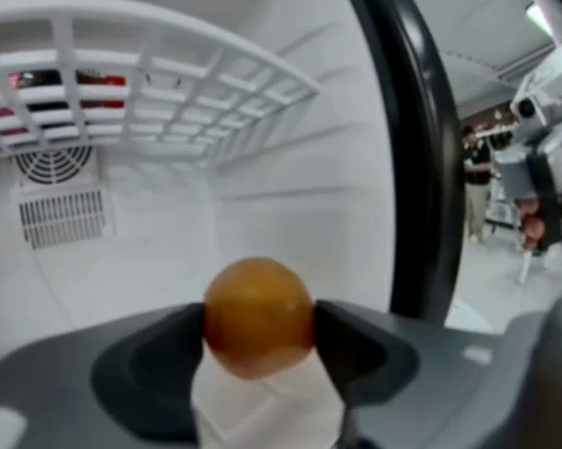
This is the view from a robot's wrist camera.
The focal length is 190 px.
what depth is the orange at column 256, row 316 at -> 75 mm
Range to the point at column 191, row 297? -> 217 mm
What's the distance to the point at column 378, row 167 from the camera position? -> 105 mm
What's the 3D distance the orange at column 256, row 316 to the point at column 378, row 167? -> 104 mm
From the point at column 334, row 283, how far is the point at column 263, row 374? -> 81 mm
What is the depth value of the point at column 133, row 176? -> 160 mm
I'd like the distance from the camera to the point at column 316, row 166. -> 130 mm
